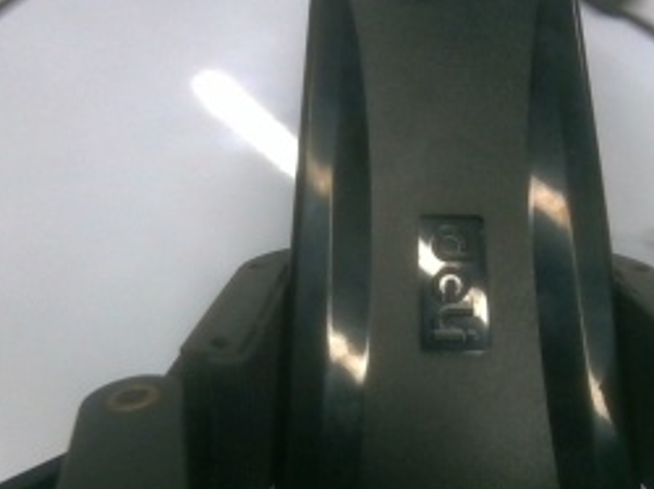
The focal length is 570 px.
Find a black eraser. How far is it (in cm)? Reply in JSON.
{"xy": [446, 265], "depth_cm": 7.8}
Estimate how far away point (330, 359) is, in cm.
7.5
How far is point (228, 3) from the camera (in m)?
0.14
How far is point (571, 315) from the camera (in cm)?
7.6
